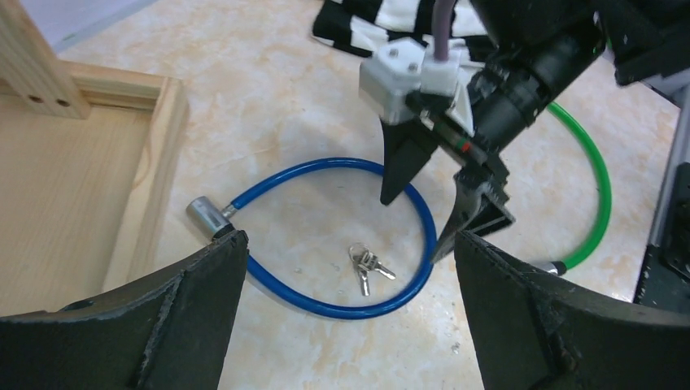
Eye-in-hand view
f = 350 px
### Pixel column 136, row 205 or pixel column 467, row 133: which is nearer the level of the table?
pixel column 136, row 205

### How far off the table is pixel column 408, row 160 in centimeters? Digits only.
8

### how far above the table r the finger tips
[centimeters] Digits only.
21

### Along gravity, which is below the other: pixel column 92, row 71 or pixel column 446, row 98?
pixel column 92, row 71

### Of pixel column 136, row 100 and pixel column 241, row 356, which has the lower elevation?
pixel column 241, row 356

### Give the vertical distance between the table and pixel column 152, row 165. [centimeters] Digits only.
5

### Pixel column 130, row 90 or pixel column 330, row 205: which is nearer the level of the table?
pixel column 330, row 205

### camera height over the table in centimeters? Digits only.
35

